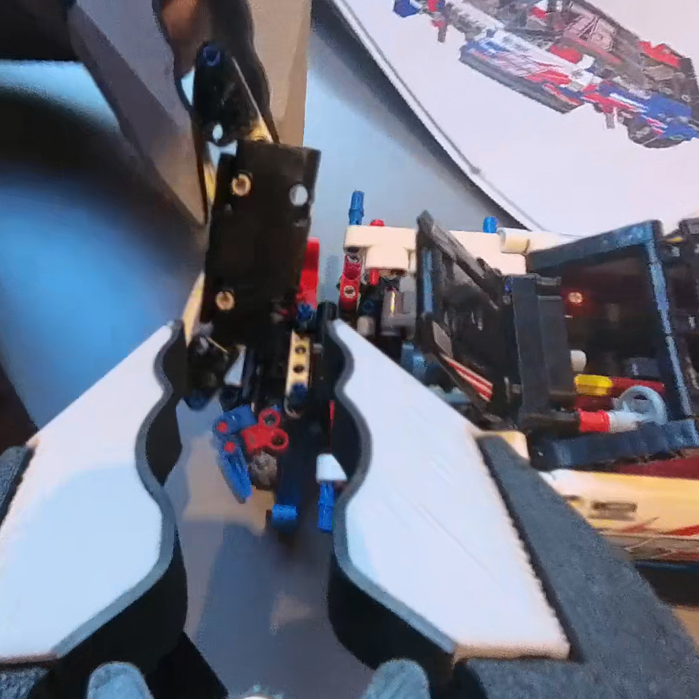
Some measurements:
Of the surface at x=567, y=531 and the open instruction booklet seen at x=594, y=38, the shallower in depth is the surface at x=567, y=531.
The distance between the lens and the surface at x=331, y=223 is 26.4 cm.
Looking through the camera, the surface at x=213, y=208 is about 14.7 cm away.
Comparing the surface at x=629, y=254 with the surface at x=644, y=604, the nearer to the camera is the surface at x=644, y=604.
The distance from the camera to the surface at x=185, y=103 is 14.6 cm.
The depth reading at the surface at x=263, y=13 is 16.2 cm.
